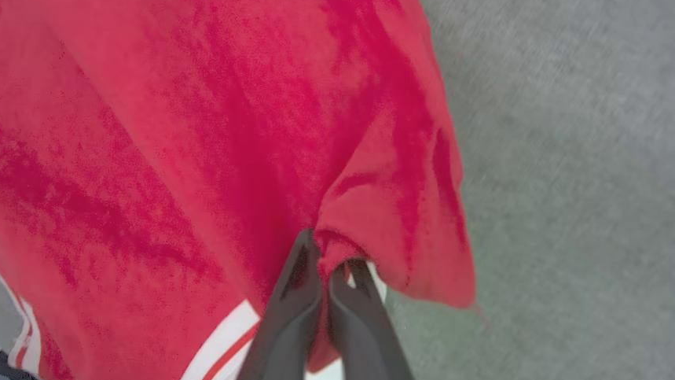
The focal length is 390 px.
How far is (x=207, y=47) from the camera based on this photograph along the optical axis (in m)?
0.152

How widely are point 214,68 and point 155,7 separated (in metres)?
0.035

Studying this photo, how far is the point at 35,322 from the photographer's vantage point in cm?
18.2

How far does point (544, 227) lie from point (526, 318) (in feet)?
0.128

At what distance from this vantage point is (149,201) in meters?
0.175

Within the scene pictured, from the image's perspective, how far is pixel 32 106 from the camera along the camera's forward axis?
0.178 metres

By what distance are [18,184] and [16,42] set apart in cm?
6.9

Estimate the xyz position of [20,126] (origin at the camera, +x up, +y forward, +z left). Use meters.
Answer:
(0.031, 0.180, 0.156)

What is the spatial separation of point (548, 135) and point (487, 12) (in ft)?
0.183

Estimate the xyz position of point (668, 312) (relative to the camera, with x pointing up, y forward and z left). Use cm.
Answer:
(-5.0, 16.6, -13.5)

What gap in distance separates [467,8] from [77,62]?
0.543 ft

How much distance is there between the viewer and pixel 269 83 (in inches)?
5.90

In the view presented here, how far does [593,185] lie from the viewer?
0.162 m

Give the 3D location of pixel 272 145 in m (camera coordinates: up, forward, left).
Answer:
(0.017, 0.152, 0.026)

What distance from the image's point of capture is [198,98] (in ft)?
0.497

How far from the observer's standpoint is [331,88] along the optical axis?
13.7 cm

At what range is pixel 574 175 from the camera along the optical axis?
6.39 inches

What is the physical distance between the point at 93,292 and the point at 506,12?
0.219 meters
